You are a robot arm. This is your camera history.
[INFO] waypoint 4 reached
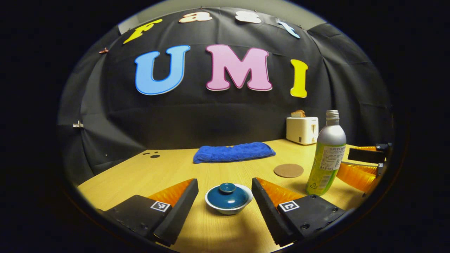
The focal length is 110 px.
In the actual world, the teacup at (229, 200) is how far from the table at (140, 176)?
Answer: 13.6 inches
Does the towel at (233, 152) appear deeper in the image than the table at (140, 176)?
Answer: yes
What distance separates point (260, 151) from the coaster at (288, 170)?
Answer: 7.3 inches
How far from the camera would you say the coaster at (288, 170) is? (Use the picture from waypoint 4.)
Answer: 11.3 inches
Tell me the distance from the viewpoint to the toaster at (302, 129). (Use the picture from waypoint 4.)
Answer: 20.4 inches
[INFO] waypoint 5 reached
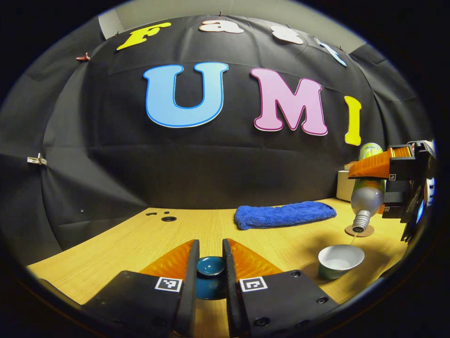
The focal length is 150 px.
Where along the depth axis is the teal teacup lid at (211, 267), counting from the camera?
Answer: 3.4 inches
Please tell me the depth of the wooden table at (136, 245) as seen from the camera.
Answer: 10.3 inches
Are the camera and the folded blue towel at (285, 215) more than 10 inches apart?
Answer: yes
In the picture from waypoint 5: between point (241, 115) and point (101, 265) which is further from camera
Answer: point (241, 115)
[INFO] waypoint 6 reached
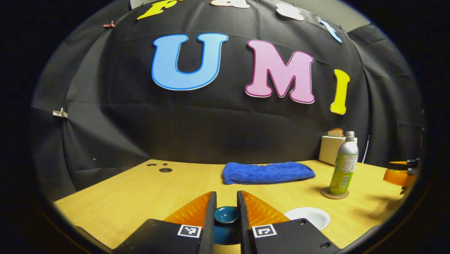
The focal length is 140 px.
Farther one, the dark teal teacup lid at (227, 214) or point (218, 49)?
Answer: point (218, 49)
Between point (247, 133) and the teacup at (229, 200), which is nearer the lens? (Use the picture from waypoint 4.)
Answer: the teacup at (229, 200)
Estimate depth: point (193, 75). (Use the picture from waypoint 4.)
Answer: 19.9 inches
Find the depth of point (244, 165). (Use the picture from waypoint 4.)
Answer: 15.4 inches
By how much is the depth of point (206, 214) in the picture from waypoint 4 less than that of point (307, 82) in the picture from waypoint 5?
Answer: 14.8 inches
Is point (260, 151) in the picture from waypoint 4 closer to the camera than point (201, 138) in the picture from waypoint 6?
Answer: yes
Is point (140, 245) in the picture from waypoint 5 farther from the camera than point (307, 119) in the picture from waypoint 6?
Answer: no
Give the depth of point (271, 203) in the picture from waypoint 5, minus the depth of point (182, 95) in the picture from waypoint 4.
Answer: 3.9 inches
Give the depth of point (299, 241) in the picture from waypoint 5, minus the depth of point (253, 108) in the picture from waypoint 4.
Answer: -12.4 inches
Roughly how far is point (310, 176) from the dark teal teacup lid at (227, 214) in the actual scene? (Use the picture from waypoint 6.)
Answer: 17.9 inches
